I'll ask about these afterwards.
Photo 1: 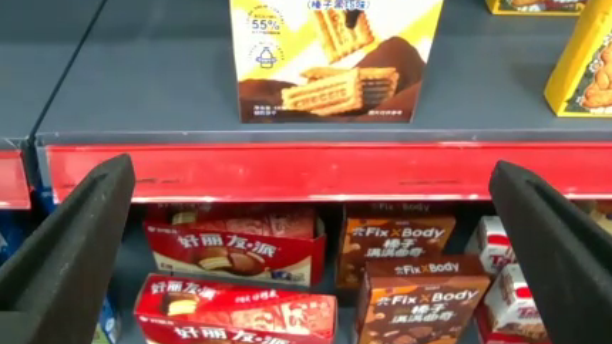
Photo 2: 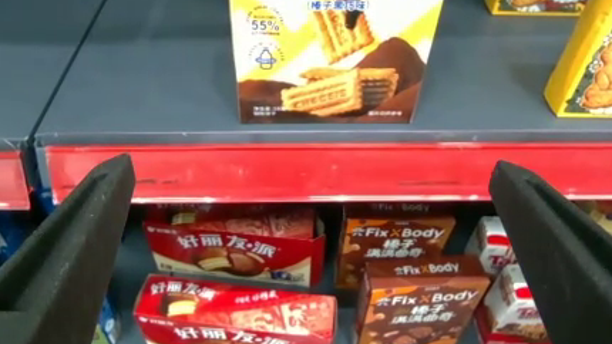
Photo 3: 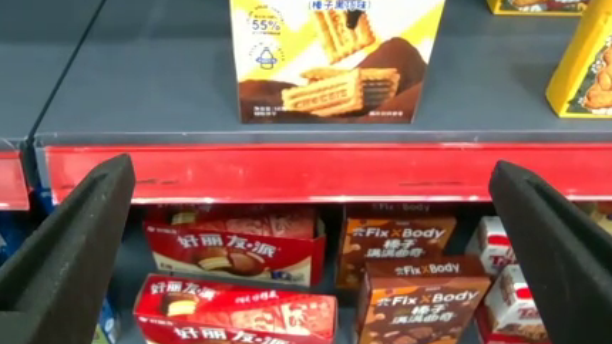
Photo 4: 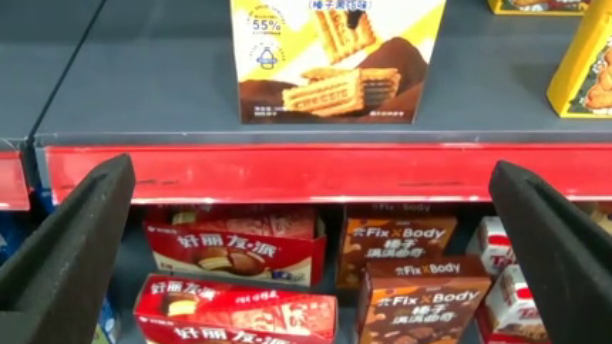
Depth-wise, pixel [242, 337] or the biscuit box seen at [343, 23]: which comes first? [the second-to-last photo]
the biscuit box seen at [343, 23]

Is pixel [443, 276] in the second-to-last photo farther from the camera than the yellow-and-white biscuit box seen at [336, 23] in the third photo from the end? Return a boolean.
true

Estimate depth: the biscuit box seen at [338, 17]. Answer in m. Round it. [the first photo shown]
0.24m

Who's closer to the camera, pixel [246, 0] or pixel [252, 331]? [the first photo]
pixel [246, 0]

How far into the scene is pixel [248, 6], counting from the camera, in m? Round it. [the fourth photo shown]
0.23m

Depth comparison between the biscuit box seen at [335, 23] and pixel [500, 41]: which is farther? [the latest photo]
pixel [500, 41]

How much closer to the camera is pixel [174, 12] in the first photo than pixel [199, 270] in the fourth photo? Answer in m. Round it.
0.25m

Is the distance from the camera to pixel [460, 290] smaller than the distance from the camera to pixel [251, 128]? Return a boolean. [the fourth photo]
false

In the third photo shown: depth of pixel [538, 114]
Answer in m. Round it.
0.31m

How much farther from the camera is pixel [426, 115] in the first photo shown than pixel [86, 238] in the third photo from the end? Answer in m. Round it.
0.21m

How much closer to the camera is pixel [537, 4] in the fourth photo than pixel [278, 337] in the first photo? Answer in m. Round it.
0.11m

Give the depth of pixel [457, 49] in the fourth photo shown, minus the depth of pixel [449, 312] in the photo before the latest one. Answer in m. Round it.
-0.13m

